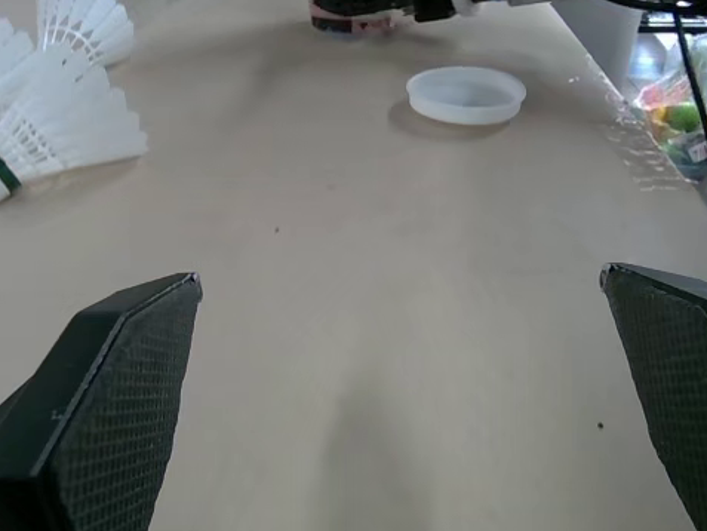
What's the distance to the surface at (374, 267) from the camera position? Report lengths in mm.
233
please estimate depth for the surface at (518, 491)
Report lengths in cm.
15.4
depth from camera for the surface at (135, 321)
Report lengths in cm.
7.7
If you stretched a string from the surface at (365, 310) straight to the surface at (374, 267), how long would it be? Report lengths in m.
0.025
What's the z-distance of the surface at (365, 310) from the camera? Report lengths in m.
0.213
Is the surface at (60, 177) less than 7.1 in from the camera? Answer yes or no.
no
